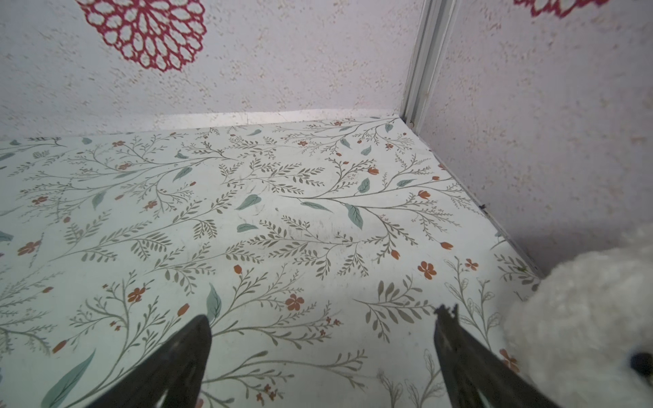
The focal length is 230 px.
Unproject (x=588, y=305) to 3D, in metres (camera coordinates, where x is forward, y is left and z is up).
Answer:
(0.129, -0.150, -0.056)

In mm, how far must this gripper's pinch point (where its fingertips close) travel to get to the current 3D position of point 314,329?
99

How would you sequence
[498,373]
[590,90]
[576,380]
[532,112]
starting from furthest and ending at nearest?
[532,112], [590,90], [576,380], [498,373]

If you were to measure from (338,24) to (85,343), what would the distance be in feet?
1.60

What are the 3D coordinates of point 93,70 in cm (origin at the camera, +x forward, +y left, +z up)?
(37.6, 38.1, 19.9)

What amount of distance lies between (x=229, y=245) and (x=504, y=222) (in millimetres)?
360

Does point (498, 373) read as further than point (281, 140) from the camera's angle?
No

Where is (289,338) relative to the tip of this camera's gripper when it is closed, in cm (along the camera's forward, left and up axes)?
(8.3, 2.7, -5.0)

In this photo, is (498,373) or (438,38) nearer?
(498,373)

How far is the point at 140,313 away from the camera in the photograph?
0.19 metres

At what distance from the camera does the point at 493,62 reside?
31.1 centimetres

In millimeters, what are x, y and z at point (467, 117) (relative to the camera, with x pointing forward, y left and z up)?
(363, -228, 122)

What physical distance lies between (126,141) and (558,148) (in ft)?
1.97

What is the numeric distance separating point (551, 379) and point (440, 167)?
9.87 inches

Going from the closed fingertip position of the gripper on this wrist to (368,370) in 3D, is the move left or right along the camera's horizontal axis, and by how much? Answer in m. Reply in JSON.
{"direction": "right", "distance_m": 0.032}

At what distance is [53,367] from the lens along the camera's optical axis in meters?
0.16

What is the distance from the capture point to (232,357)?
0.17 m

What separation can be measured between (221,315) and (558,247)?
35.9 cm

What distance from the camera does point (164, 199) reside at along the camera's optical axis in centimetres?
28.4

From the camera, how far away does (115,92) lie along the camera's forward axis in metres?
0.40

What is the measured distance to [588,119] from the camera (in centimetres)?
22.2

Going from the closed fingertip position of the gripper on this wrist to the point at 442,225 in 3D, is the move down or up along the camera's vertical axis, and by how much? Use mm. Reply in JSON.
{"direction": "up", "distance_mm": 23}

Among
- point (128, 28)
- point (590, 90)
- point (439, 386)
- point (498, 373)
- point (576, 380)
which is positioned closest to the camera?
point (498, 373)

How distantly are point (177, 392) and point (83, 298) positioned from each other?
0.646 feet

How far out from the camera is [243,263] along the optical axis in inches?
8.76

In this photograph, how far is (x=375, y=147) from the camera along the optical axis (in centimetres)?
37.5

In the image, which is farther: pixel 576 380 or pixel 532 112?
pixel 532 112
